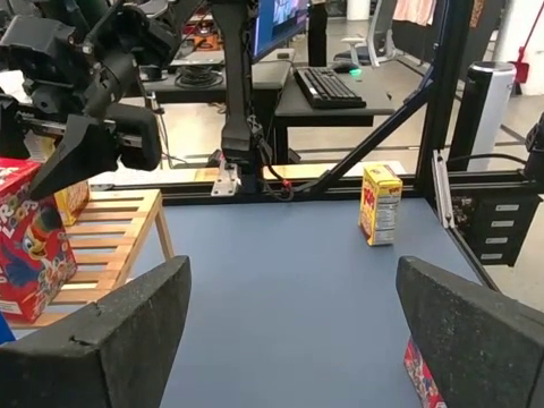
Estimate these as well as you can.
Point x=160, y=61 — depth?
17.1 inches
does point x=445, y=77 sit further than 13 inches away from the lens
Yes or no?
yes
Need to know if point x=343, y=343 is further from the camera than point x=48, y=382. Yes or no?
yes
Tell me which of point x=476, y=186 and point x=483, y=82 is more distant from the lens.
point x=483, y=82
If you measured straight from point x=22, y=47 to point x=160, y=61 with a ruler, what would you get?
7.0 inches
